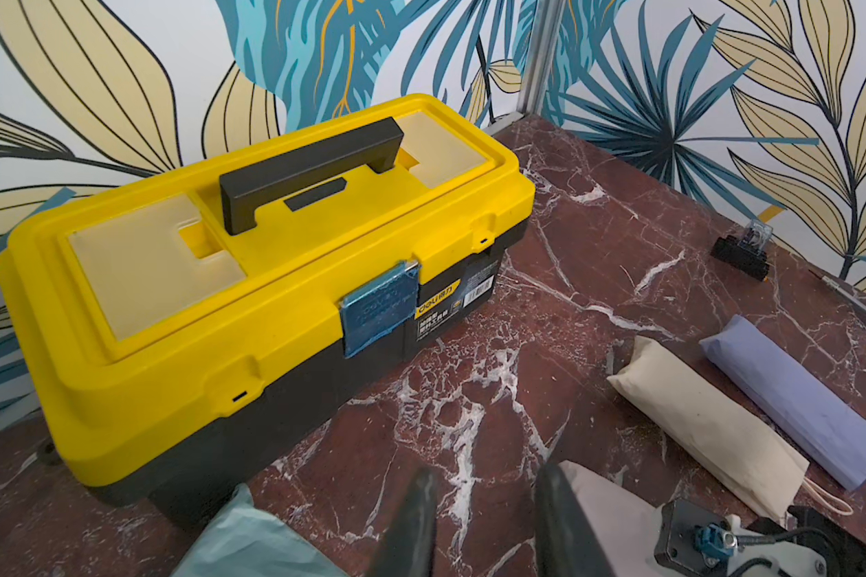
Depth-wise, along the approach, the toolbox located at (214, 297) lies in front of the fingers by 15.7 centimetres.
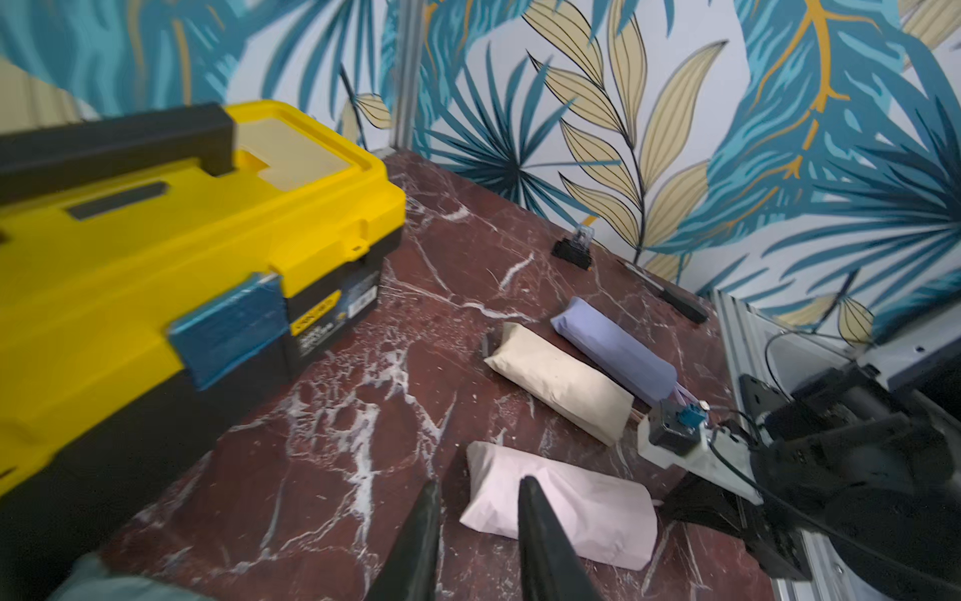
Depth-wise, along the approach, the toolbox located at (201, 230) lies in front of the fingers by 13.2 centimetres.
